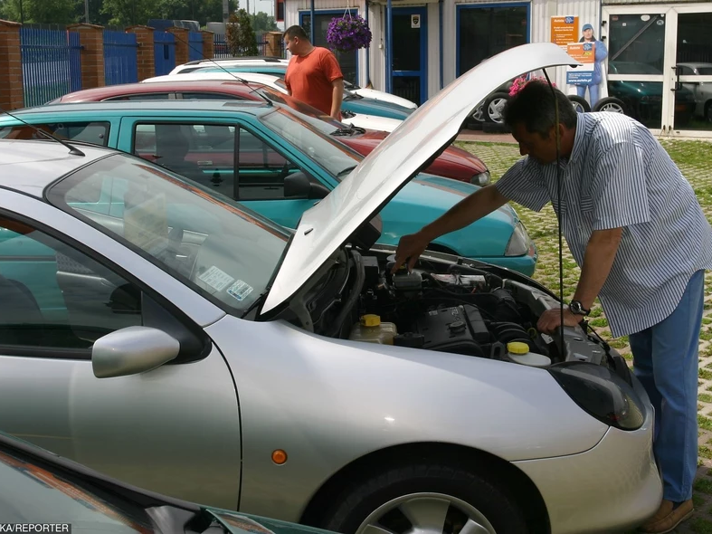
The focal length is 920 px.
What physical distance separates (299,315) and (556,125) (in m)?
1.19

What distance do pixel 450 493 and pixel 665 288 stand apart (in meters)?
1.29

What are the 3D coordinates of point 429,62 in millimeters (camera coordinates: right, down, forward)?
(1671, -4650, 20856)

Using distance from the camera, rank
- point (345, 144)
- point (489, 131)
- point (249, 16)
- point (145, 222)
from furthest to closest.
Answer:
point (249, 16)
point (489, 131)
point (345, 144)
point (145, 222)

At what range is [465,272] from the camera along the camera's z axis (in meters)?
4.41

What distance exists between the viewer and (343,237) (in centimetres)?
290

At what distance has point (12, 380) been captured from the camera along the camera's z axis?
2.81 m

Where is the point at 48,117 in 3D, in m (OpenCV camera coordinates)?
(-2.06, -1.00, 6.19)

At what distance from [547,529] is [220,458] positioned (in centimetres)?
106

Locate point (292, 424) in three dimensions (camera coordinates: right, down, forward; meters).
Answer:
(-0.19, 0.48, 2.77)

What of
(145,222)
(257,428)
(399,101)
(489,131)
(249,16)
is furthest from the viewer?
(249,16)

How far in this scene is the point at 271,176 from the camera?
19.8 ft

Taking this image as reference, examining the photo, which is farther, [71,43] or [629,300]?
[71,43]

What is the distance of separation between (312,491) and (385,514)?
0.25 metres

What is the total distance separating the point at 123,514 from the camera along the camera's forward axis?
6.62 ft

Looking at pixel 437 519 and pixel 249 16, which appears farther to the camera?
pixel 249 16

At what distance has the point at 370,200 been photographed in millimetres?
2898

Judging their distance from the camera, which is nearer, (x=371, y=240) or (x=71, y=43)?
(x=371, y=240)

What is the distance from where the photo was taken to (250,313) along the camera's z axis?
294 centimetres

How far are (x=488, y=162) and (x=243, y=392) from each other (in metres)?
12.9

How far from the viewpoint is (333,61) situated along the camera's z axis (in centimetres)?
1015

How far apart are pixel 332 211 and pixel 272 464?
103cm

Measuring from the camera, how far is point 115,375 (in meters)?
2.67
